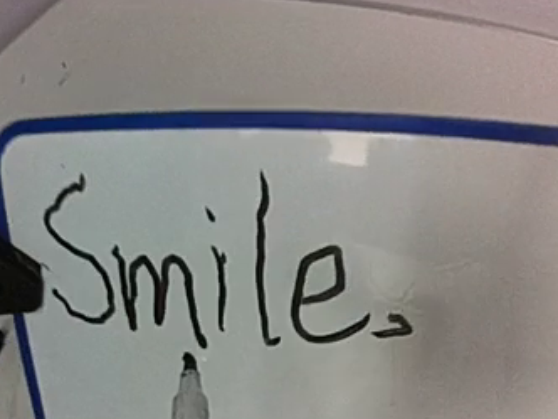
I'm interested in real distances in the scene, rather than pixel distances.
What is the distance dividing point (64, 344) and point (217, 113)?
0.115 m

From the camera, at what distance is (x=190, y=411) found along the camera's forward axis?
0.116 metres

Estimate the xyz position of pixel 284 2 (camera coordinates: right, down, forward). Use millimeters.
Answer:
(11, -231, 623)

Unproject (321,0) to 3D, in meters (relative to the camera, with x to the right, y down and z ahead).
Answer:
(0.056, -0.249, 0.666)

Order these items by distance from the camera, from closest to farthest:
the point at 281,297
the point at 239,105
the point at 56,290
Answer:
the point at 281,297, the point at 56,290, the point at 239,105

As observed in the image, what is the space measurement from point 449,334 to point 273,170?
0.248 feet

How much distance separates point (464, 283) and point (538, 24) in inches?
19.44

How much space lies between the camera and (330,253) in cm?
18.1

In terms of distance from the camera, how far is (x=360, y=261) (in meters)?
0.178

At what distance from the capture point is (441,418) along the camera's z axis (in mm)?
185

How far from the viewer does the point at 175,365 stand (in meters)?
0.207

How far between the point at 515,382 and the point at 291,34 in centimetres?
46.7

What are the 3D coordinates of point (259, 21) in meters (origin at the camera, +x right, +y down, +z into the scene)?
(-0.016, -0.202, 0.603)

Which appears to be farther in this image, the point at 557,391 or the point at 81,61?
the point at 81,61

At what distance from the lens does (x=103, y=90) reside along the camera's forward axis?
559mm

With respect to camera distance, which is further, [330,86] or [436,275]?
[330,86]

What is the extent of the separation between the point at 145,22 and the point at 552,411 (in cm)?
60.2

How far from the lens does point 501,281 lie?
0.168 metres

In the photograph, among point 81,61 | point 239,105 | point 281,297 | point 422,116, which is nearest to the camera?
point 422,116

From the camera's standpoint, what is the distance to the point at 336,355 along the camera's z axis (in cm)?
18.9

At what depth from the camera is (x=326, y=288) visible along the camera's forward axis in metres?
0.184

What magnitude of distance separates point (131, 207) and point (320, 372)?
0.281ft

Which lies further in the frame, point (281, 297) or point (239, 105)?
point (239, 105)
